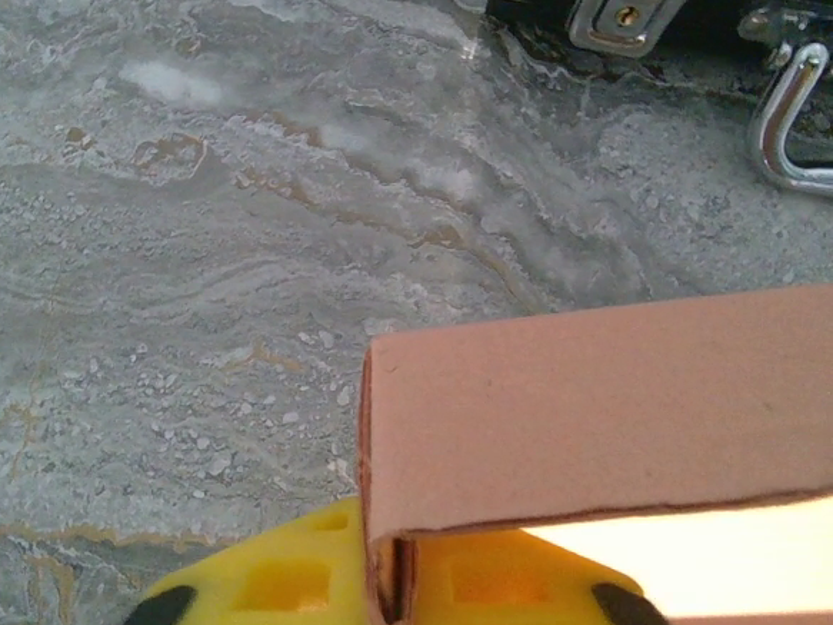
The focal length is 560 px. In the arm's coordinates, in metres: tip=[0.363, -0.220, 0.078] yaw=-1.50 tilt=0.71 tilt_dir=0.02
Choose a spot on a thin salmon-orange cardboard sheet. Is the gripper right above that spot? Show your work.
Thin salmon-orange cardboard sheet: at (682, 406)
Going straight down, the gripper lands at: (390, 529)
Offset right in the picture ≈ 0.031 m
Offset up in the picture ≈ 0.016 m
Picture right, in the arm's axes = (cos(yaw), sin(yaw)) = (cos(-1.50), sin(-1.50)) = (0.071, -0.997)
Picture up, in the arm's axes = (-sin(yaw), cos(yaw)) = (0.997, 0.071)
Move = offset right × picture right + offset up × picture up = 0.031 × (0.071, -0.997) + 0.016 × (0.997, 0.071) = (0.018, -0.030) m
New position = tip + move = (0.363, -0.220) + (0.018, -0.030) = (0.381, -0.250) m
Distance to move = √(0.018² + (-0.030)²) = 0.035 m
Lined up (within 0.02 m)? 0.035 ≥ 0.02, so no
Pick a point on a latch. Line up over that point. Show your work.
Latch: at (622, 16)
Going straight down, the gripper lands at: (390, 529)
Offset right in the picture ≈ 0.066 m
Offset up in the picture ≈ 0.130 m
Picture right, in the arm's axes = (cos(yaw), sin(yaw)) = (cos(-1.50), sin(-1.50)) = (0.071, -0.997)
Picture up, in the arm's axes = (-sin(yaw), cos(yaw)) = (0.997, 0.071)
Move = offset right × picture right + offset up × picture up = 0.066 × (0.071, -0.997) + 0.130 × (0.997, 0.071) = (0.134, -0.057) m
New position = tip + move = (0.363, -0.220) + (0.134, -0.057) = (0.497, -0.277) m
Distance to move = √(0.134² + (-0.057)²) = 0.146 m
Already lined up (within 0.02 m)? 0.146 ≥ 0.02, so no
